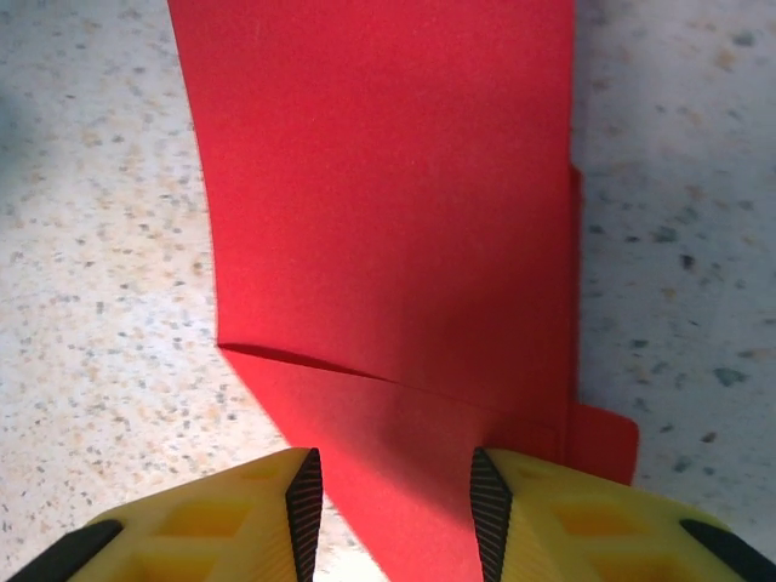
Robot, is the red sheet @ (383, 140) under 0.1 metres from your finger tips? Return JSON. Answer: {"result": true}
